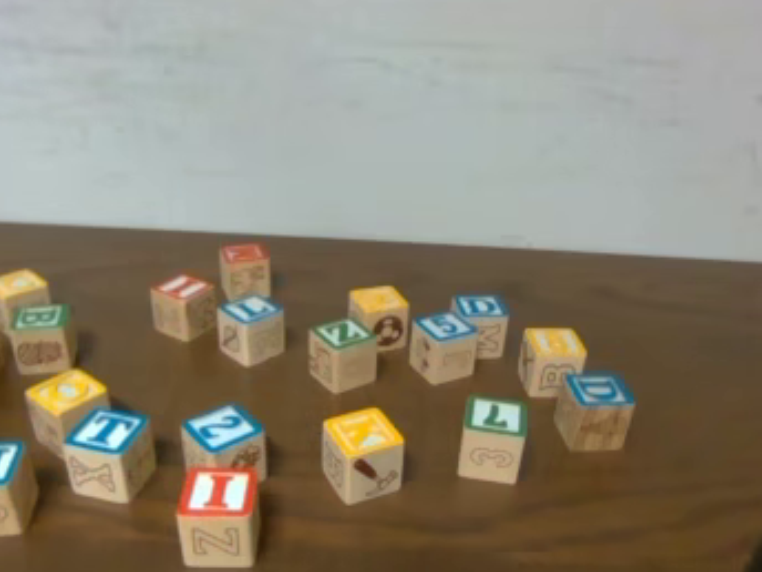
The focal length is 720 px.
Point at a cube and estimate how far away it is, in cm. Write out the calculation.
Location: (364, 446)
Edges: (352, 412), (374, 498)
Span in the image = sqrt((374 - 352)**2 + (498 - 412)**2) = 89 px
Actual span ~ 4.2 cm
Depth = focal length * actual span / span in the image = 720 * 4.2 / 89 = 34.0 cm
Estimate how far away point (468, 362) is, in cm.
42.9
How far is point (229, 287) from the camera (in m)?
0.490
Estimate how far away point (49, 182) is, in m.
0.592
